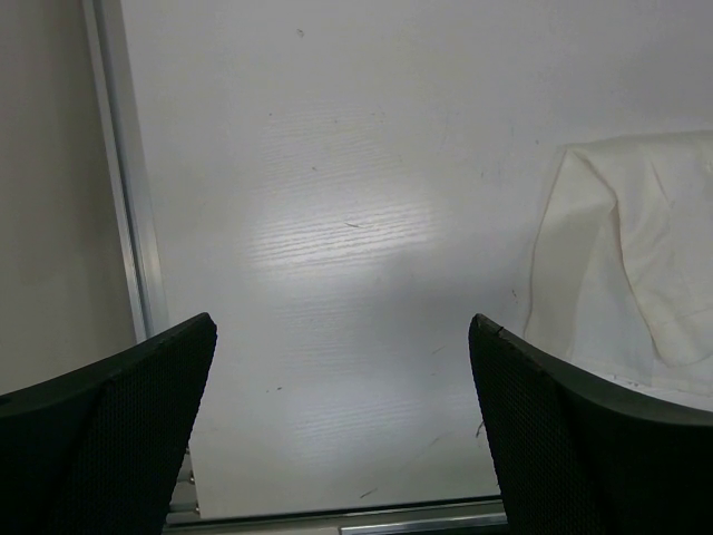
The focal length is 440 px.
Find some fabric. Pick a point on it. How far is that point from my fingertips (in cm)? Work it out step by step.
Where the fingertips would meet: pixel (338, 320), depth: about 14.9 cm
Fabric: pixel (622, 273), depth: about 35.2 cm
Ahead = object depth - fingertip depth = 35.2 - 14.9 = 20.3 cm
Right of the fingertips: about 22.1 cm
Down from the fingertips: about -1.5 cm
Distance = sqrt(ahead^2 + right^2 + down^2) = sqrt(20.3^2 + 22.1^2 + (-1.5)^2) = 30.0 cm
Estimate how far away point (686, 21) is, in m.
0.341
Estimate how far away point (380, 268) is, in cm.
37.1
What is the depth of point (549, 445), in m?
0.085
